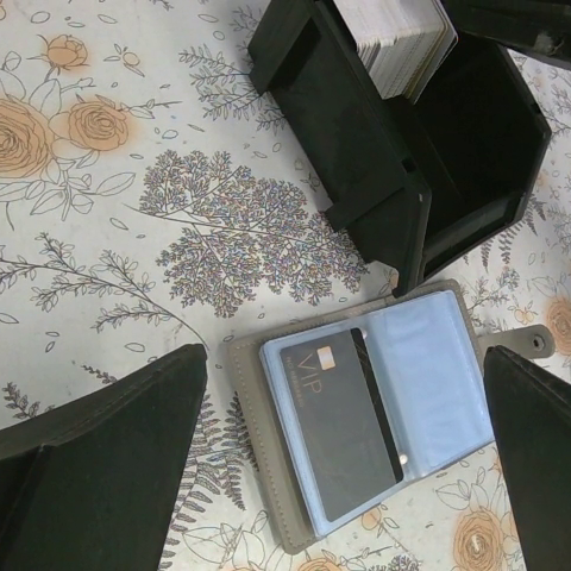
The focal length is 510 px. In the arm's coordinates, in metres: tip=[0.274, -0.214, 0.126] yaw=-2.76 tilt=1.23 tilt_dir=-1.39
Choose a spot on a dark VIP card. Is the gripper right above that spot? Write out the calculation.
Dark VIP card: at (327, 365)
Spot straight below the gripper: (227, 391)
Offset right in the picture: about 0.046 m
Offset up in the picture: about 0.015 m
Picture right, in the arm's axes = (cos(yaw), sin(yaw)) = (cos(-2.76), sin(-2.76)) = (-0.928, -0.372)
Picture up, in the arm's axes = (-sin(yaw), cos(yaw)) = (0.372, -0.928)
Move = offset right * picture right + offset up * picture up = 0.046 * (-0.928, -0.372) + 0.015 * (0.372, -0.928) = (-0.037, -0.031) m
New position = tip + move = (0.274, -0.214) + (-0.037, -0.031) = (0.237, -0.245) m
Distance to move = sqrt((-0.037)^2 + (-0.031)^2) = 0.048 m
Lined up (within 0.02 m)? 0.048 >= 0.02, so no
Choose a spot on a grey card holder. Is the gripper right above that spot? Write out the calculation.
Grey card holder: at (527, 342)
Spot straight below the gripper: (227, 391)
Offset right in the picture: about 0.179 m
Offset up in the picture: about 0.039 m
Picture right, in the arm's axes = (cos(yaw), sin(yaw)) = (cos(-2.76), sin(-2.76)) = (-0.928, -0.372)
Picture up, in the arm's axes = (-sin(yaw), cos(yaw)) = (0.372, -0.928)
Move = offset right * picture right + offset up * picture up = 0.179 * (-0.928, -0.372) + 0.039 * (0.372, -0.928) = (-0.152, -0.103) m
New position = tip + move = (0.274, -0.214) + (-0.152, -0.103) = (0.122, -0.317) m
Distance to move = sqrt((-0.152)^2 + (-0.103)^2) = 0.184 m
Lined up (within 0.02 m)? 0.184 >= 0.02, so no
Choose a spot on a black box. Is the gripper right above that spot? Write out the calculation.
Black box: at (440, 137)
Spot straight below the gripper: (227, 391)
Offset right in the picture: about 0.120 m
Offset up in the picture: about 0.168 m
Picture right, in the arm's axes = (cos(yaw), sin(yaw)) = (cos(-2.76), sin(-2.76)) = (-0.928, -0.372)
Picture up, in the arm's axes = (-sin(yaw), cos(yaw)) = (0.372, -0.928)
Move = offset right * picture right + offset up * picture up = 0.120 * (-0.928, -0.372) + 0.168 * (0.372, -0.928) = (-0.049, -0.201) m
New position = tip + move = (0.274, -0.214) + (-0.049, -0.201) = (0.225, -0.415) m
Distance to move = sqrt((-0.049)^2 + (-0.201)^2) = 0.207 m
Lined up (within 0.02 m)? 0.207 >= 0.02, so no
